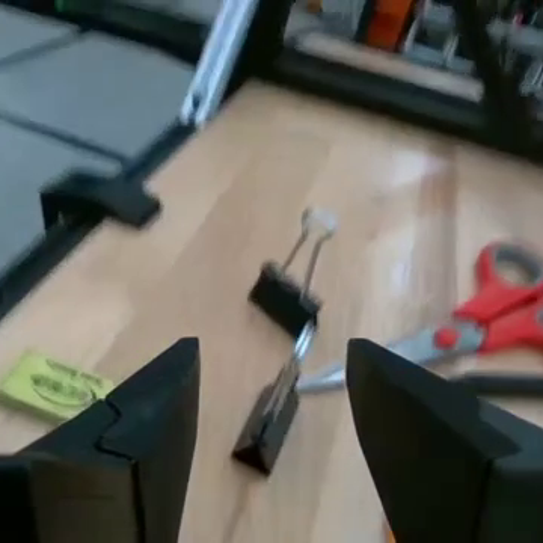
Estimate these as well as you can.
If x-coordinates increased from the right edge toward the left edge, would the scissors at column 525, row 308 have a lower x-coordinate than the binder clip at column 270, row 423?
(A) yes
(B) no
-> A
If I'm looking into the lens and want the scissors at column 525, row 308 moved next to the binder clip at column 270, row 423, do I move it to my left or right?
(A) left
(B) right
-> B
